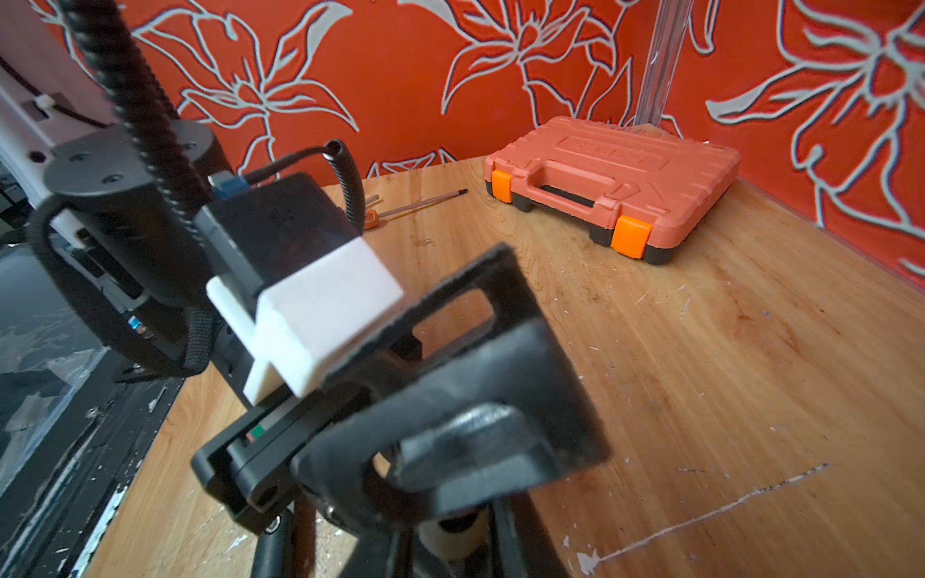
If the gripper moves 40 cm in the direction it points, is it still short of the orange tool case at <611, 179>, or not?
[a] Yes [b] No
b
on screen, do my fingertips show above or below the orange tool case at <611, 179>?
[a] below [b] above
a
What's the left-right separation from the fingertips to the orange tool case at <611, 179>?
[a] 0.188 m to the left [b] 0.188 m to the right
b
